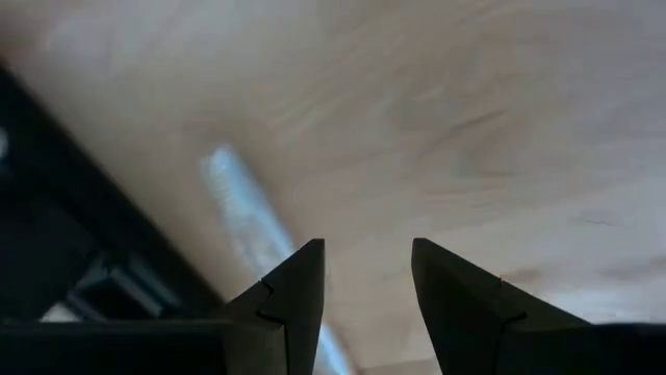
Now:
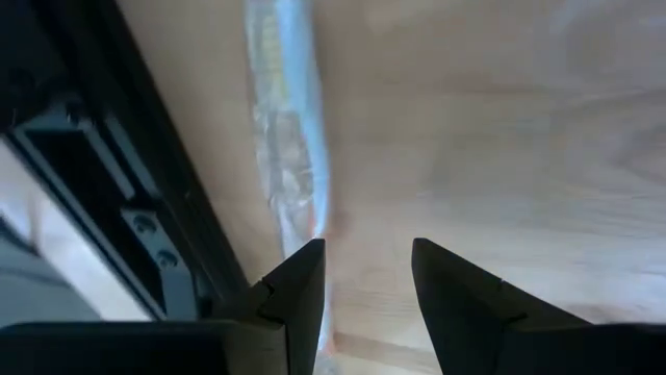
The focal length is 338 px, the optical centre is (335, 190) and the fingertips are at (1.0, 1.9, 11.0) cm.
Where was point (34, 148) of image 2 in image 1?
[83, 302]
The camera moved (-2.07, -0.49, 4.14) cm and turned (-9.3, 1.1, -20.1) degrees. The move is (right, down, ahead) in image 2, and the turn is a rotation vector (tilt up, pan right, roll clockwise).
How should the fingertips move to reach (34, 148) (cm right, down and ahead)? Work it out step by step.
In image 1: (83, 302)
Lens distortion: small
Corrected for the turn = (83, 302) rotated by (9.3, -1.1, 20.1) degrees = (64, 153)
Disparity in x = 64 − 34 = 30 px
Pixels from centre = 64 − 335 = -271 px
Depth = (focal length × move right − pixels from centre × move ahead) ÷ disparity = (338 × (-2.07) − (-271) × 4.14) ÷ 30 = (-699.66 − (-1121.94)) ÷ 30 = 422.28 ÷ 30 = 14.1 cm
Right of the camera = (x − centre x) × depth ÷ focal length = (34 − 335) × 14.1 ÷ 338 = -12.6 cm
Down from the camera = (y − centre y) × depth ÷ focal length = (148 − 190) × 14.1 ÷ 338 = -1.8 cm
Offset = (right, down, depth) − fingertips = (-12.6, -1.8, 14.1) − (1.0, 1.9, 11.0) = (-13.6, -3.7, 3.1) cm
Between the fingers? no
